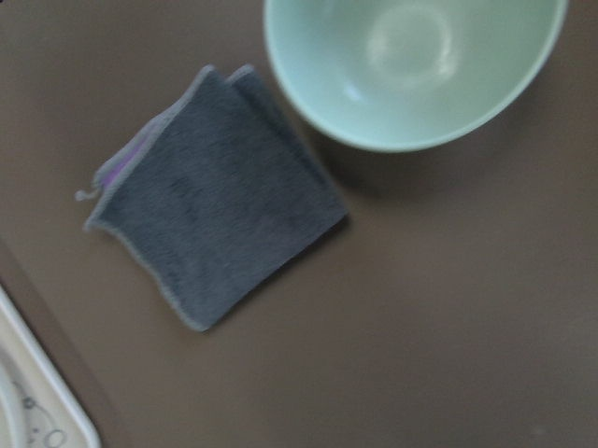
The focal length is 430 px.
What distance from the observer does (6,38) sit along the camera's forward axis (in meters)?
0.317

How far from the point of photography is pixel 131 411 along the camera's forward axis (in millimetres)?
309

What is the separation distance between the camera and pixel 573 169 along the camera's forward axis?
234mm

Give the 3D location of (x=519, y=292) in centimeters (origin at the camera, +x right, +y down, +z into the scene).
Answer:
(12.4, 4.0, 24.4)

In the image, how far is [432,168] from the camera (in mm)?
250

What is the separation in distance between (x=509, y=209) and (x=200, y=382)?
0.224 meters

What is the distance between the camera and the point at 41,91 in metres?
0.311

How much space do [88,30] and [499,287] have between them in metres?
0.318

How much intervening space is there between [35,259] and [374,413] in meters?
0.264

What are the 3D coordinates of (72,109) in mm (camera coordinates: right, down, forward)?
(-161, -80, 305)

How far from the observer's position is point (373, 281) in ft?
0.855

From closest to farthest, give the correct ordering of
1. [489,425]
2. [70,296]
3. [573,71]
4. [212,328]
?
[573,71], [489,425], [212,328], [70,296]

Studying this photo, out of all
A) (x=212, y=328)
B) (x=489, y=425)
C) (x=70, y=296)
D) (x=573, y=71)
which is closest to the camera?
(x=573, y=71)

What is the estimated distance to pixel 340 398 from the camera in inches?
10.55

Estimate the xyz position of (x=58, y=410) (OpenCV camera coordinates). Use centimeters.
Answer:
(-17.7, 13.7, 31.5)

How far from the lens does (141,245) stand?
0.969 feet

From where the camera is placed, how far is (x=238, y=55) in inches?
10.83

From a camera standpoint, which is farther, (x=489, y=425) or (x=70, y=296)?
(x=70, y=296)

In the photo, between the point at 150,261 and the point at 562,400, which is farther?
the point at 150,261

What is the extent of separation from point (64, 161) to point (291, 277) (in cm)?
18.3

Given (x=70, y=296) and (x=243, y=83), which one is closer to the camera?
(x=243, y=83)

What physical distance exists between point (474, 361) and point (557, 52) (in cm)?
17.9
